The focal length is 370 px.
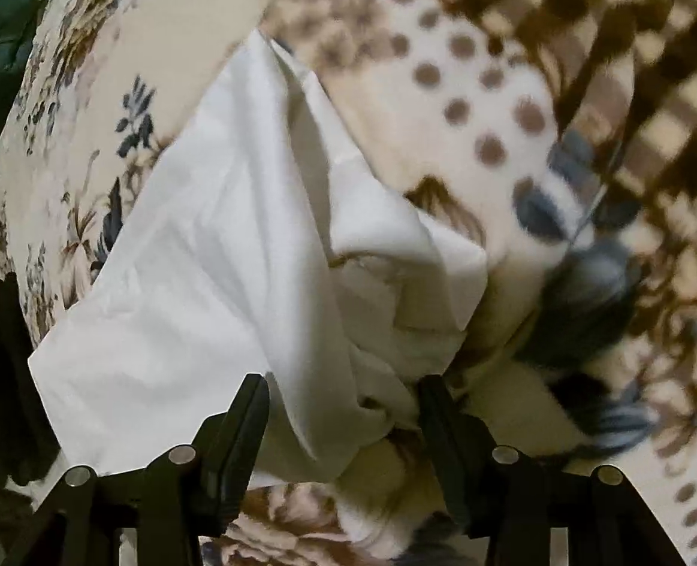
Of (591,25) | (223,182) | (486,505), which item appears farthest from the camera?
(223,182)

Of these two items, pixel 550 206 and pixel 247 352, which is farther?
pixel 247 352

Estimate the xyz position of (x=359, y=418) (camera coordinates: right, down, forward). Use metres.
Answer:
(0.004, 0.048, 0.125)

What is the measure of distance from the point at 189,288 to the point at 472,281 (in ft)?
0.420

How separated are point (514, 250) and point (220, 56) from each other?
18.6cm

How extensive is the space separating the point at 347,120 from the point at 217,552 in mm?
313

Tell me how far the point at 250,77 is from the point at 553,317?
15.7 cm

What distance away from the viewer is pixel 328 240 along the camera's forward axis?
12.9 centimetres

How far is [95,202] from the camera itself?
0.818 feet

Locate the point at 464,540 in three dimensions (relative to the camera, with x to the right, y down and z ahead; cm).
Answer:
(5.5, 11.9, 13.4)

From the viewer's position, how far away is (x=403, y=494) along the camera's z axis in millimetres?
147

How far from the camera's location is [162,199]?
17.6 cm

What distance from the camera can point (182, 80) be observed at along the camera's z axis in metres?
0.190

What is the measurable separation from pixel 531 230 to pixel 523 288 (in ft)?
0.067

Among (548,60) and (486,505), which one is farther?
(548,60)

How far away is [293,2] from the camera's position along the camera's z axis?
5.83 inches

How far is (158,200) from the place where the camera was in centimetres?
17.8

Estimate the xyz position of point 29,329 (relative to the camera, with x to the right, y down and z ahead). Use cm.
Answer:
(-47.4, 6.6, 38.8)

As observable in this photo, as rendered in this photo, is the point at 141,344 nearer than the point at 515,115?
No

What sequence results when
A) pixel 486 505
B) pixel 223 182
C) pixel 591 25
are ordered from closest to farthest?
pixel 486 505, pixel 591 25, pixel 223 182

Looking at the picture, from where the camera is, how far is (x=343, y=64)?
0.459ft

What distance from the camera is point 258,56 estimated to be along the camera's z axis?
142mm

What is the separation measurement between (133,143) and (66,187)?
151 millimetres
